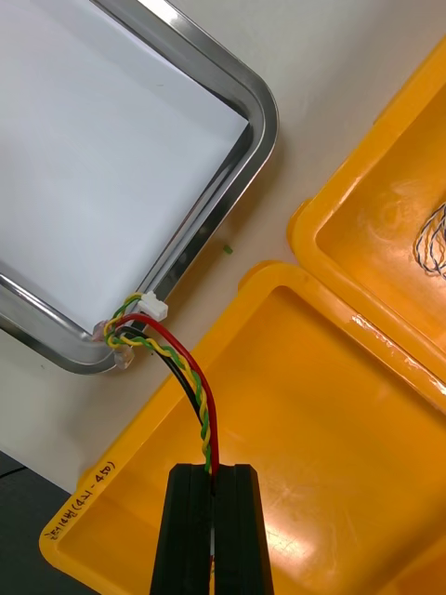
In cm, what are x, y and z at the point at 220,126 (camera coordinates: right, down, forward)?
(0.4, -12.6, 27.0)

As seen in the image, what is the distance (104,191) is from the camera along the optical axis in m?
0.285

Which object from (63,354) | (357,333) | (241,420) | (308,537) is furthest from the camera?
(308,537)

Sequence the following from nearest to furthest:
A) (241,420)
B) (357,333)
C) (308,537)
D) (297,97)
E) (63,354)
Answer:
(357,333) → (297,97) → (63,354) → (241,420) → (308,537)

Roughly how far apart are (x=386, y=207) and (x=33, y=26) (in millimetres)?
292

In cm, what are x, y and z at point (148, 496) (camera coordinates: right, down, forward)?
(-6.5, 19.5, 35.6)

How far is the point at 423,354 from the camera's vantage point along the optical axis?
245 mm

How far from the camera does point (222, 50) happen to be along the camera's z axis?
0.233m

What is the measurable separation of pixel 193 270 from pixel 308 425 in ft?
0.569

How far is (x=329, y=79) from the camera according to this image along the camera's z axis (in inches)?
10.46

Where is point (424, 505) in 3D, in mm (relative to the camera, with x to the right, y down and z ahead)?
(202, 201, 350)

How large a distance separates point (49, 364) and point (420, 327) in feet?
1.061

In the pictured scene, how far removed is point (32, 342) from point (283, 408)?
0.717 ft

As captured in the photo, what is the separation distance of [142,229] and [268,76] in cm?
14.7

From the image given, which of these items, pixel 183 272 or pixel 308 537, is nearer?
pixel 183 272

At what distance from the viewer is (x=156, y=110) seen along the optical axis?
0.270 metres

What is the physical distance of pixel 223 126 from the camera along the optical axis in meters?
0.270

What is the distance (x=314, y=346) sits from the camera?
0.312 m

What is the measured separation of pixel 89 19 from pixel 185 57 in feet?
0.248

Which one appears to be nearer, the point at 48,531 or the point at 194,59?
the point at 194,59

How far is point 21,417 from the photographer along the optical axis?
342 millimetres

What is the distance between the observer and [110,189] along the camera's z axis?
0.285 meters

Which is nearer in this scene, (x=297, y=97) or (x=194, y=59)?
(x=194, y=59)
